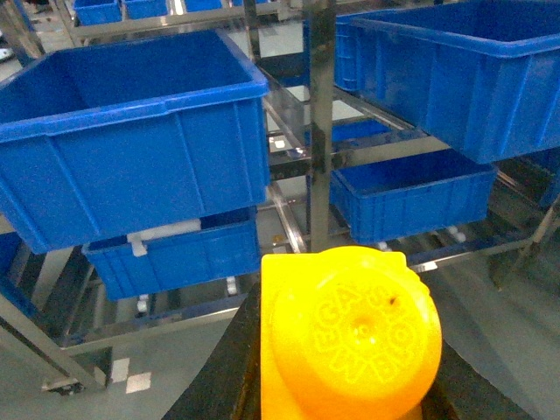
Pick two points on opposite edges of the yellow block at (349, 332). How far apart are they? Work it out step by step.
Real size ≈ 3.5 cm
Edges: (261, 332), (441, 332)
Apparent size = 441 - 261 = 180 px
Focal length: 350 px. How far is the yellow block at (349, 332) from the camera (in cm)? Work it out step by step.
Depth = focal length · real size / apparent size = 350 · 3.5 / 180 = 6.8 cm
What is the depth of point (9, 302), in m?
0.729
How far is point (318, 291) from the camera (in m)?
0.062
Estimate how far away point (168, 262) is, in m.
0.914
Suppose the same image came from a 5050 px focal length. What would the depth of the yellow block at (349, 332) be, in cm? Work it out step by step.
Depth = focal length · real size / apparent size = 5050 · 3.5 / 180 = 98.2 cm
